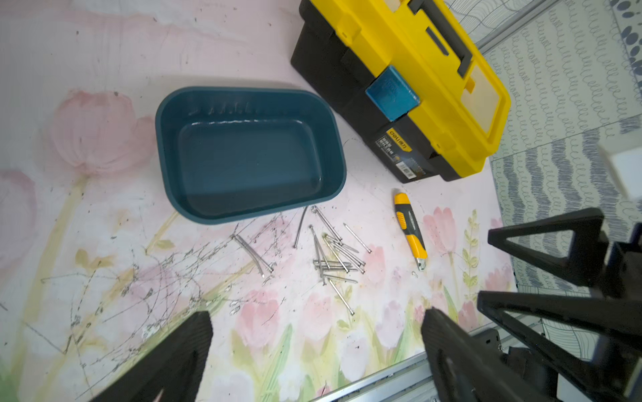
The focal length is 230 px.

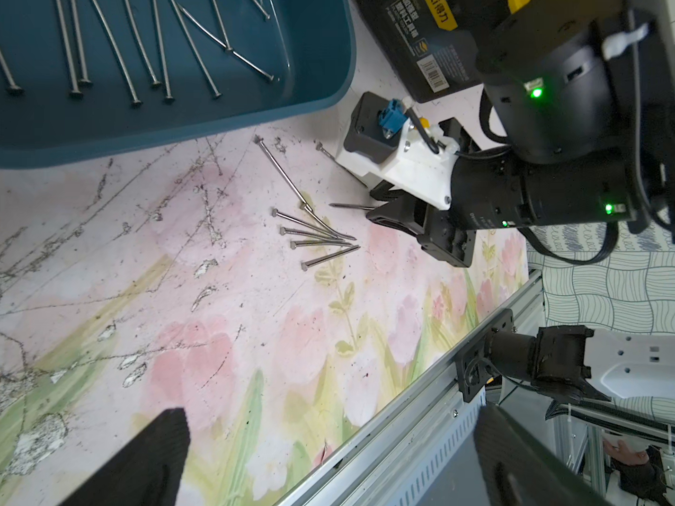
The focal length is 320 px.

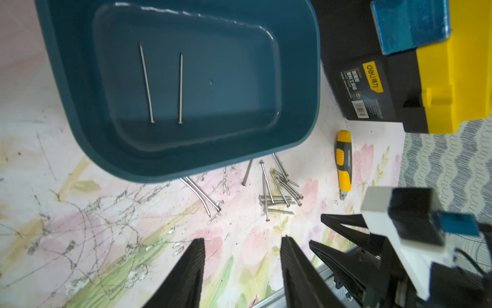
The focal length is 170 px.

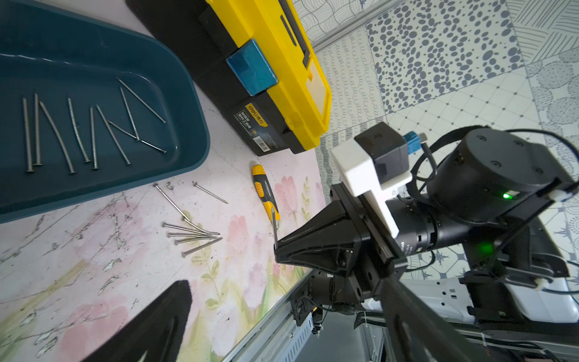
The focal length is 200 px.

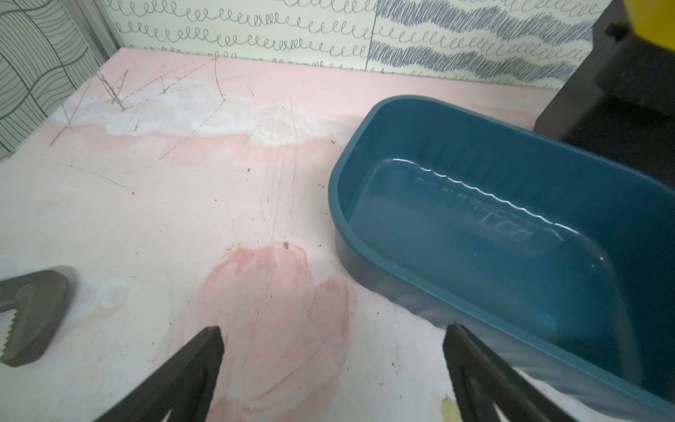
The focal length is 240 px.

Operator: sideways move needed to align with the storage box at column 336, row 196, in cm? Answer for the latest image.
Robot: 0.2 cm to the right
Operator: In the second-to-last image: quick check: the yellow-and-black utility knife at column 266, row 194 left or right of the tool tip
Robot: left
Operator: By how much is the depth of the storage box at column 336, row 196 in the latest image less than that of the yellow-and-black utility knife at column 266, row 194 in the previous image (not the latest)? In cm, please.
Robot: 32.5 cm
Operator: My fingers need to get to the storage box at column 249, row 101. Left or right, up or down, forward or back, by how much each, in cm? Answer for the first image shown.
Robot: 9.7 cm to the left, then 5.4 cm up, then 29.1 cm forward
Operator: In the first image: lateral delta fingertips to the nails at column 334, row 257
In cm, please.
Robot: 3.1 cm to the right
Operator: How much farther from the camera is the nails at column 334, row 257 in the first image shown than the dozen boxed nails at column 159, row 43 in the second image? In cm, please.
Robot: 19.3 cm
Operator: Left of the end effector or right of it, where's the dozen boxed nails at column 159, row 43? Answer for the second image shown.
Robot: left
